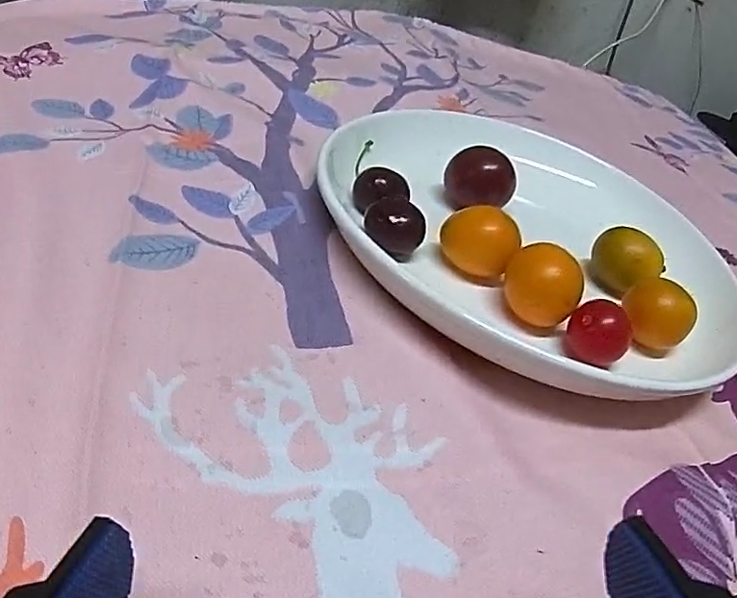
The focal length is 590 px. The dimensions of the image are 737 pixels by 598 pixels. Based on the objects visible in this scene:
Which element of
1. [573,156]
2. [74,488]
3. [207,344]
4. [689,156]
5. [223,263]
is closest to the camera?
[74,488]

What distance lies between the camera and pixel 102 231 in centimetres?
25.9

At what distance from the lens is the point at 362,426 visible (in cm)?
21.0

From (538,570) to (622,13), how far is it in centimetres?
128.2

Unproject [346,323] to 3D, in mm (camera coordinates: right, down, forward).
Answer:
(-9, 10, 249)

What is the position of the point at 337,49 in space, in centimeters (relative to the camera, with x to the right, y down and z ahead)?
(-2.9, -23.6, 52.3)

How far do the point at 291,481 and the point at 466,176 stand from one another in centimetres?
21.2

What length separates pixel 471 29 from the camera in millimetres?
1099

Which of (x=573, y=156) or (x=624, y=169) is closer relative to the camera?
(x=573, y=156)

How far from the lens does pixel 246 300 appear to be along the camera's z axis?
248 mm

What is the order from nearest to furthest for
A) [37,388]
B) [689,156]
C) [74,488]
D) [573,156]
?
[74,488] → [37,388] → [573,156] → [689,156]

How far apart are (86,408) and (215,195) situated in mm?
151

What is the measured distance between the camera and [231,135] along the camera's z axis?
14.02 inches

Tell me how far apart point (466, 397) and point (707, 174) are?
1.639ft

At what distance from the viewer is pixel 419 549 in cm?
17.8

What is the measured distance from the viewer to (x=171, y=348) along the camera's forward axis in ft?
0.71

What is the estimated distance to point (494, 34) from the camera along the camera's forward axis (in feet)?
3.65

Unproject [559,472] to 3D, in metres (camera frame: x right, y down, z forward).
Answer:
(0.074, 0.065, 0.212)

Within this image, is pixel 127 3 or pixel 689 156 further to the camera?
pixel 689 156

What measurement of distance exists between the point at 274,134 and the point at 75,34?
0.814 ft

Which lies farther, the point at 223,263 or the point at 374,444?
the point at 223,263

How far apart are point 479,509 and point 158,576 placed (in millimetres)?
109

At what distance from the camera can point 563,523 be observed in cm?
19.4
